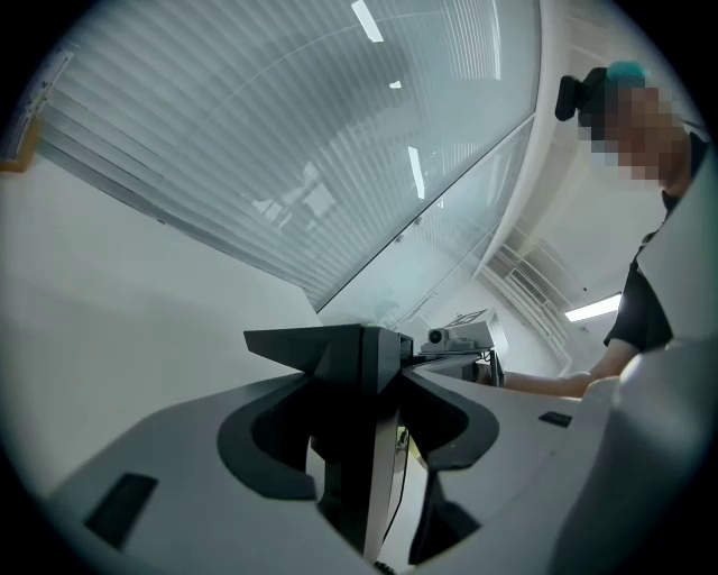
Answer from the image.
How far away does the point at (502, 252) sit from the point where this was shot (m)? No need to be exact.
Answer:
roughly 2.51 m
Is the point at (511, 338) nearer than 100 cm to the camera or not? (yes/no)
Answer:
no
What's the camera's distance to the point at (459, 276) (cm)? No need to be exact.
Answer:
roughly 193 cm
